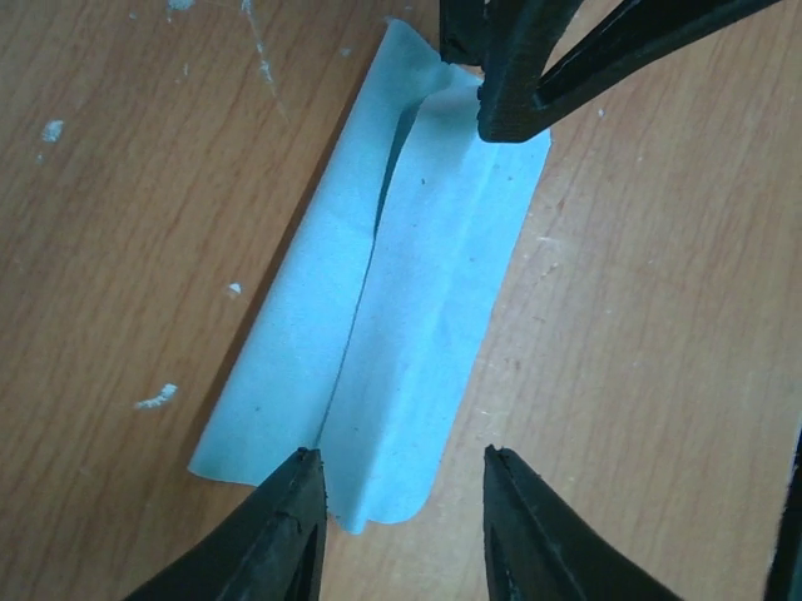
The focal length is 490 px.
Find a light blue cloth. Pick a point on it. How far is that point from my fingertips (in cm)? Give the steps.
Where the fingertips would meet: pixel (403, 481), depth ~ 9.5 cm
Light blue cloth: pixel (355, 363), depth ~ 13.7 cm
Forward = object depth - fingertip depth = 13.7 - 9.5 = 4.2 cm
Right of the fingertips ~ -1.3 cm
Down from the fingertips ~ -1.8 cm
Total distance = sqrt(forward**2 + right**2 + down**2) = sqrt(4.2**2 + (-1.3)**2 + (-1.8)**2) = 4.8 cm
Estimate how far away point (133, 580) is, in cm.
12.0
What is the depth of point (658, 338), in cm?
16.2
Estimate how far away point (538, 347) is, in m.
0.15
